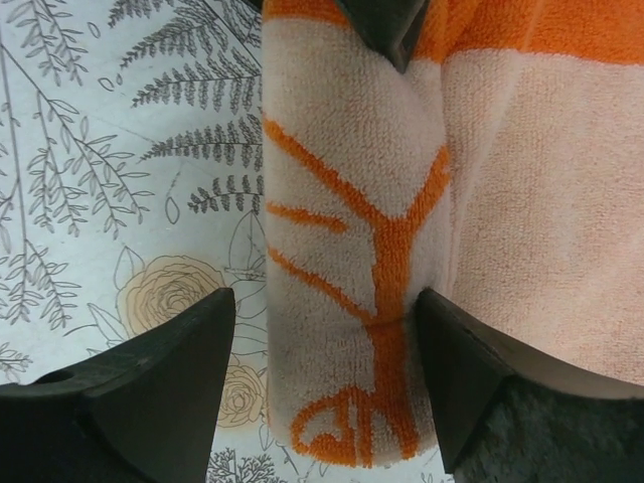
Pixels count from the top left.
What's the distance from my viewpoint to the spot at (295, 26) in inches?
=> 4.5 in.
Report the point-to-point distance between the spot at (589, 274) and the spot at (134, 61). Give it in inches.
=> 7.1 in.
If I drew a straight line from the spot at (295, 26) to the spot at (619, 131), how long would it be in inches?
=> 4.9 in.
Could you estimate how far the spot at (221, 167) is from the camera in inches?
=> 6.1 in.
